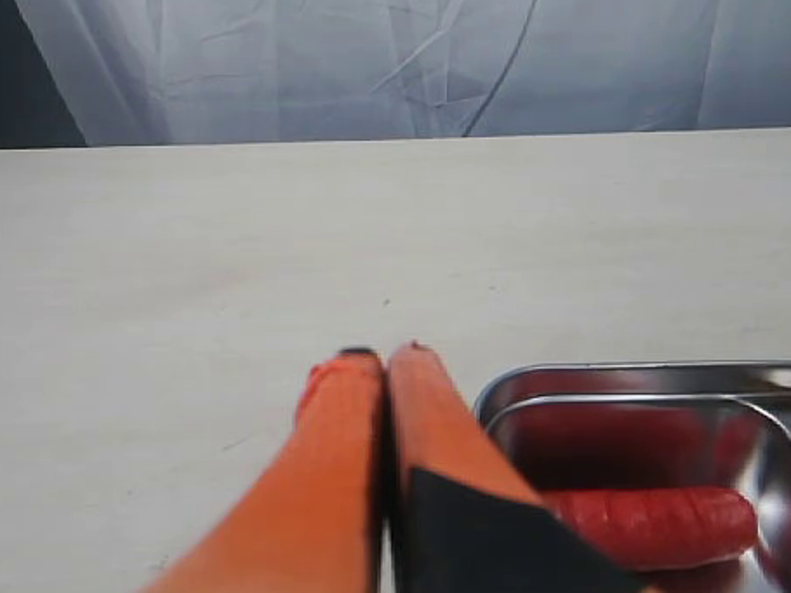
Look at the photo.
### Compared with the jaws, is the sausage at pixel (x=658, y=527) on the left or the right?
Right, as far as I can tell.

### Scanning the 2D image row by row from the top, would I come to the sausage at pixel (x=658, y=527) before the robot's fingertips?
No.

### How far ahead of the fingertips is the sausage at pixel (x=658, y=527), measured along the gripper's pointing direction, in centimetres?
Estimated 15 centimetres.

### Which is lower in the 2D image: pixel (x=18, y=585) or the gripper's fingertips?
In the 2D image, pixel (x=18, y=585) appears lower than the gripper's fingertips.

